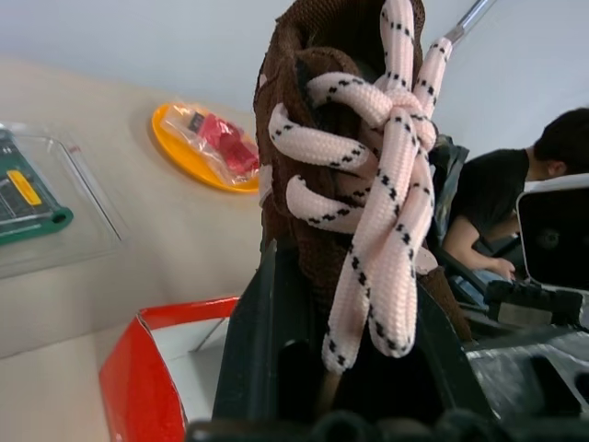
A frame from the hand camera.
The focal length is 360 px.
the point at (163, 135)/the point at (369, 141) farther from lens: The point at (163, 135).
distance from camera to the point at (350, 27): 8.8 centimeters.
estimated depth of the point at (181, 235): 39.2 centimeters.
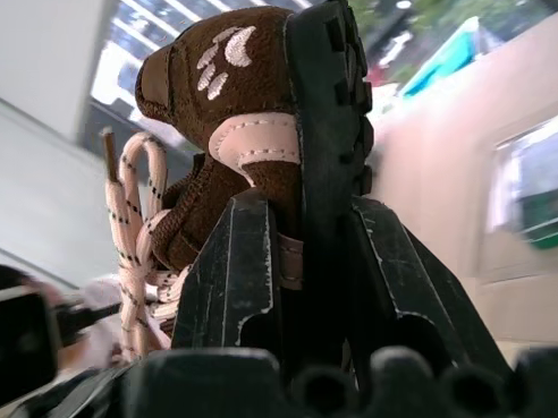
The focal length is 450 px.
the point at (168, 271)/the point at (205, 28) farther from lens: The point at (168, 271).
distance from camera to the point at (146, 256): 13.7 centimeters.
estimated depth of the point at (391, 290): 6.6 centimeters.
